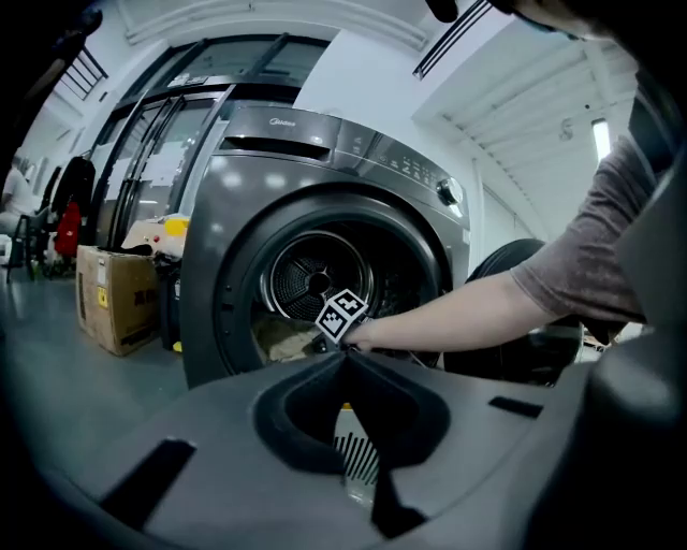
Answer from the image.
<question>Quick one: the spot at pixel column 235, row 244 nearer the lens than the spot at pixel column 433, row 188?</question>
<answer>Yes</answer>
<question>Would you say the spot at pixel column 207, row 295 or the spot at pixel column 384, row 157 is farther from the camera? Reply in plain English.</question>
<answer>Looks like the spot at pixel column 384, row 157.</answer>
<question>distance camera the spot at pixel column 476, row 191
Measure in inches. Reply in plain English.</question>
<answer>64.6 inches, roughly.</answer>
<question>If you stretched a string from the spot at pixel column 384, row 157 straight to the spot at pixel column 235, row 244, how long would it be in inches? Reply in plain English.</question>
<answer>About 11.7 inches apart.</answer>
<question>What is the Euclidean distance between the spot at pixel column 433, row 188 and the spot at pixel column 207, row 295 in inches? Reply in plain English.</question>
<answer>Looks like 18.1 inches.</answer>
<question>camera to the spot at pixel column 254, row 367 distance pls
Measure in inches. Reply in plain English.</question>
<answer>The spot at pixel column 254, row 367 sits about 9.1 inches away.</answer>
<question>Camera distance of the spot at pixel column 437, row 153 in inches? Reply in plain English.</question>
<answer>The camera is 55.6 inches from the spot at pixel column 437, row 153.</answer>
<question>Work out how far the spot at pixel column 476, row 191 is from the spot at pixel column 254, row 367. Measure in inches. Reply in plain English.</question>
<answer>Just about 104.9 inches.</answer>
